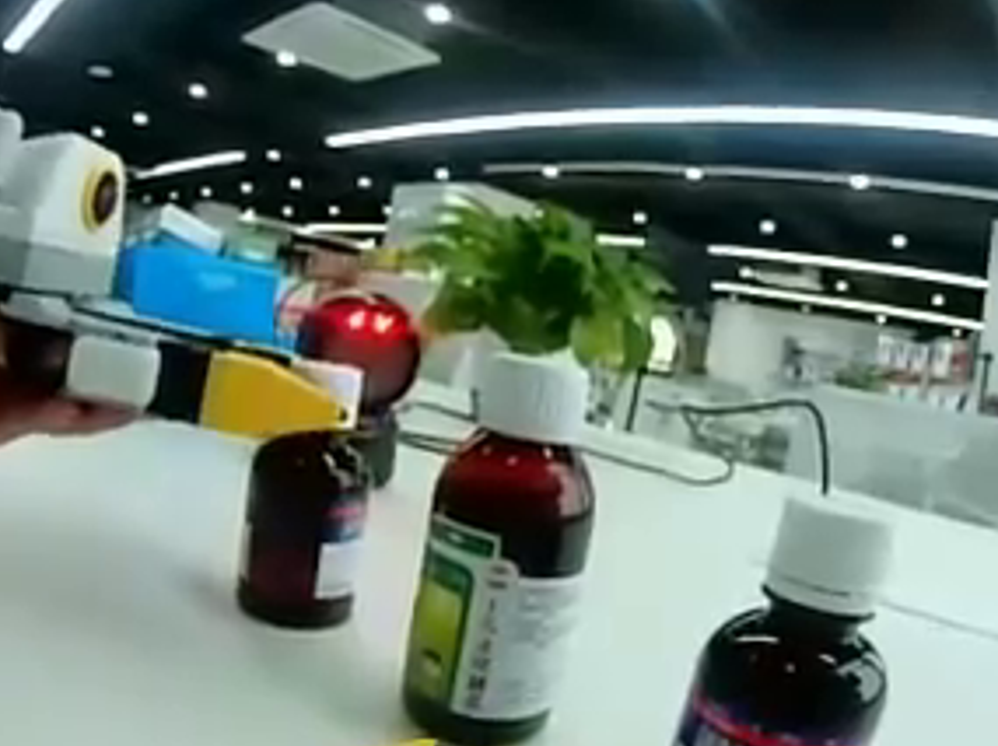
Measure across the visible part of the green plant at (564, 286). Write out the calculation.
Real size ~ 33.0 cm
Edges: (414, 250), (656, 308)
Size in pixels = sqrt((656 - 414)**2 + (308 - 250)**2) = 249 px
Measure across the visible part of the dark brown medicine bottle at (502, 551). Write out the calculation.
Real size ~ 4.3 cm
Edges: (430, 538), (581, 566)
Size in pixels = sqrt((581 - 430)**2 + (566 - 538)**2) = 154 px
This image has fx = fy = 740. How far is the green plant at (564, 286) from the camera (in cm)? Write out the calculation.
Distance = focal length * real size / size in pixels = 740 * 33.0 / 249 = 98.1 cm
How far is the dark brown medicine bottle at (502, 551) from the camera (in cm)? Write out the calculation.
Distance = focal length * real size / size in pixels = 740 * 4.3 / 154 = 20.7 cm
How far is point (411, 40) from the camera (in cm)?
386.6
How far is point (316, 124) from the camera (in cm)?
518.8
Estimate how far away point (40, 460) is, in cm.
41.0
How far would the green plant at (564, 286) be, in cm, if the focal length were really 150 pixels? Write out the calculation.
Distance = focal length * real size / size in pixels = 150 * 33.0 / 249 = 19.9 cm
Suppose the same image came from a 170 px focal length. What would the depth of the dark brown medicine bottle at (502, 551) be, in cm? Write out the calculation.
Distance = focal length * real size / size in pixels = 170 * 4.3 / 154 = 4.7 cm
